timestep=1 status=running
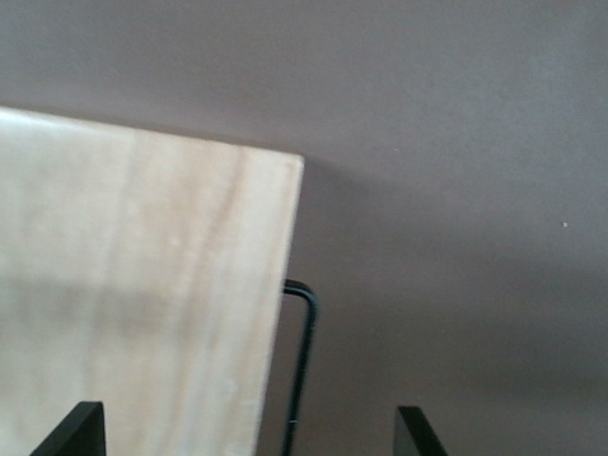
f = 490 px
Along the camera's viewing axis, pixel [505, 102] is 493 millimeters out.
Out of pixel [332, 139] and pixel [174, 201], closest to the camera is pixel [174, 201].
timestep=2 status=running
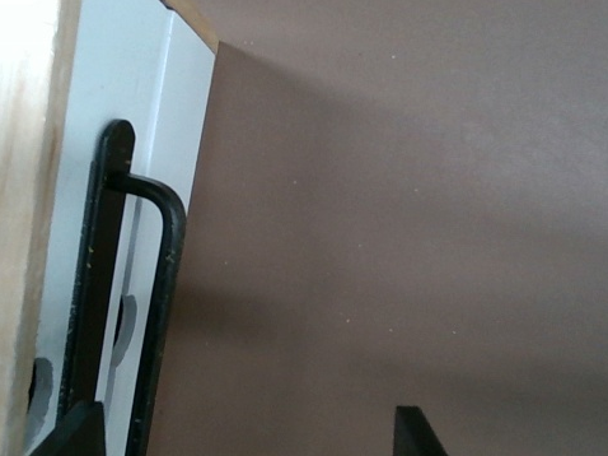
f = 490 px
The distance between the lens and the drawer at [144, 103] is 221 millimeters.
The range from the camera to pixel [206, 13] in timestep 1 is 442 millimeters.
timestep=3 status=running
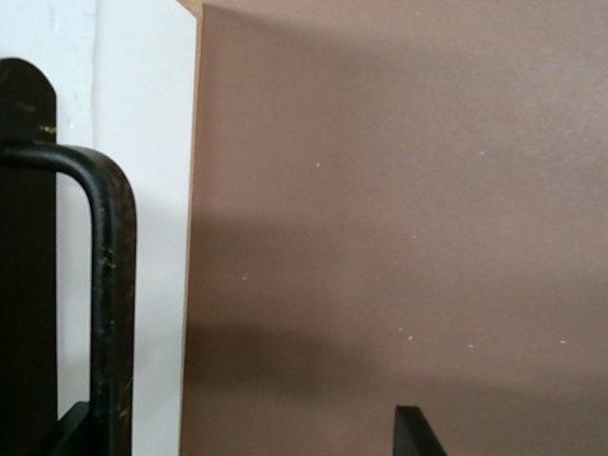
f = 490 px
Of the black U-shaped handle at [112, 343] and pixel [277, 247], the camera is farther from pixel [277, 247].
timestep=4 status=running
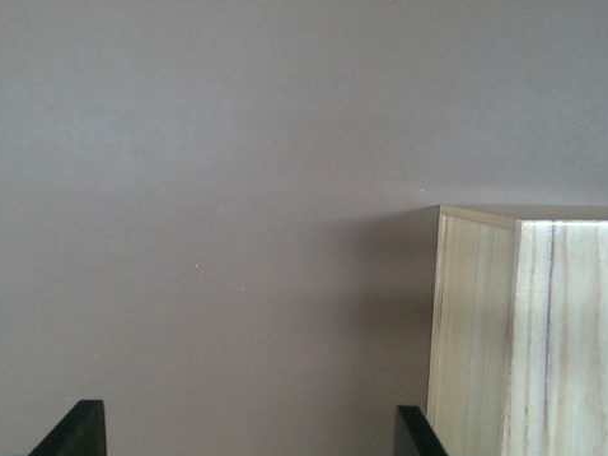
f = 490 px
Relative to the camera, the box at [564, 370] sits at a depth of 443 millimeters.
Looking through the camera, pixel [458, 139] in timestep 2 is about 346 millimeters away.
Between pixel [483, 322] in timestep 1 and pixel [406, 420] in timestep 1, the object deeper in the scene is pixel [483, 322] in timestep 1.
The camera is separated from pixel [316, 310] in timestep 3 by 281 millimeters.
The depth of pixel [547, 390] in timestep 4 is 444 millimeters.
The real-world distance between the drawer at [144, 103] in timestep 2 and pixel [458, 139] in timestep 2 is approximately 218 millimeters.
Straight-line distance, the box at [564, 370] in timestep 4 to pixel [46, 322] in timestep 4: 594 millimeters.
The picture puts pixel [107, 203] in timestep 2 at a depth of 189 millimeters.
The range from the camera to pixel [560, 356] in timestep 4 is 441 millimeters.
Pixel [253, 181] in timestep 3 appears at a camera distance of 280 millimeters.
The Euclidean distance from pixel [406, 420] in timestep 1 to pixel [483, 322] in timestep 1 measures 425 millimeters.
